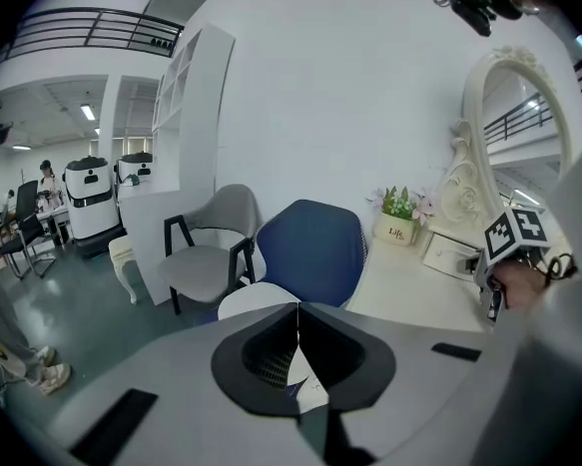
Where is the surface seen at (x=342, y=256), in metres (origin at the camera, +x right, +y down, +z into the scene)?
(0.177, 0.083, 0.497)

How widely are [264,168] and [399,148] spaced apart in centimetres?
58.6

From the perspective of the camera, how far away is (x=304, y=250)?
0.57 m

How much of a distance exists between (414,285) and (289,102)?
0.79 metres

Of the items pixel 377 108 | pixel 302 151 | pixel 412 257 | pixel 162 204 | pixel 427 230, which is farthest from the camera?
pixel 162 204

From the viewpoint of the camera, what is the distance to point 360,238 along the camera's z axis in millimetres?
475

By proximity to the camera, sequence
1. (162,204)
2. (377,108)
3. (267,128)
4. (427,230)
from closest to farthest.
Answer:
(427,230), (377,108), (267,128), (162,204)

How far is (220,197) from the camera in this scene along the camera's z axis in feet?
2.74

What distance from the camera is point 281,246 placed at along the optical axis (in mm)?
617

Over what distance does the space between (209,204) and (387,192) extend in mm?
902

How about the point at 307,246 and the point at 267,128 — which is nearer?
the point at 307,246

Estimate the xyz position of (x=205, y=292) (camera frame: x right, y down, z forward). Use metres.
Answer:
(-0.347, 0.242, 0.544)

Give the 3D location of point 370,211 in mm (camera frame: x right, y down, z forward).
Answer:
(281, -78, 490)

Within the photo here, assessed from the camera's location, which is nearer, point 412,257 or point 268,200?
point 412,257

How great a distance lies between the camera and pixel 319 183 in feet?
1.88

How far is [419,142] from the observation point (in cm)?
34.2

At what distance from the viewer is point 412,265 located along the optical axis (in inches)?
11.19

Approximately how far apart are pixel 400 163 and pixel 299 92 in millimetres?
504

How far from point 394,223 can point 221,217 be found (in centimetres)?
85.4

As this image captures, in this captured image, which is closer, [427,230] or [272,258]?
[427,230]

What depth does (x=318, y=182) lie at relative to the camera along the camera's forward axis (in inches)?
22.62

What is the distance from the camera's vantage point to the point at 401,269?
26.9 cm

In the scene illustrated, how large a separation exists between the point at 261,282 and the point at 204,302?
0.25m
